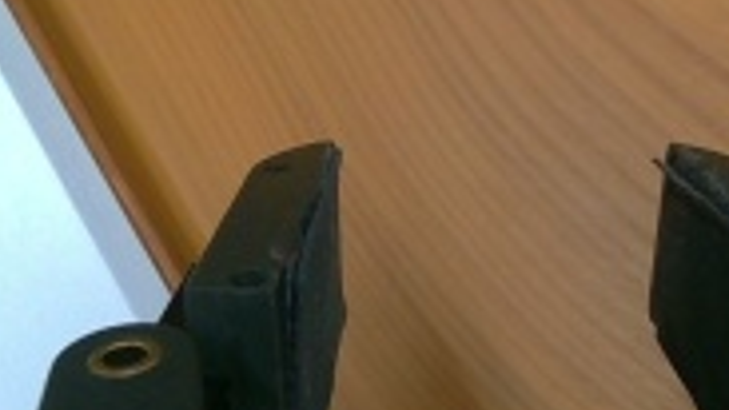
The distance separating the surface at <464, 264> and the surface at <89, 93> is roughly 75mm.
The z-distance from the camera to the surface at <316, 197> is 91mm.
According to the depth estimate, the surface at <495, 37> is 165mm from the camera.
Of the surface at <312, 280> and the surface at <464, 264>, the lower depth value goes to the surface at <312, 280>.
